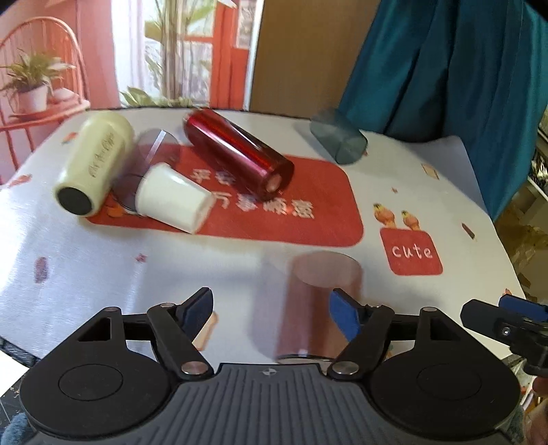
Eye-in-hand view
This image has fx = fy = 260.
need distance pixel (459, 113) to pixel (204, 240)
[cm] 53 centimetres
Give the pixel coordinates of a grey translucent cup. (339, 137)
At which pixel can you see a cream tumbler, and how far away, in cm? (95, 162), 24 centimetres
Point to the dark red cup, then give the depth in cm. (239, 154), 30 centimetres
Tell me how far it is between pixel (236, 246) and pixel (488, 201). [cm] 53 centimetres
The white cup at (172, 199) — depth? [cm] 24 centimetres
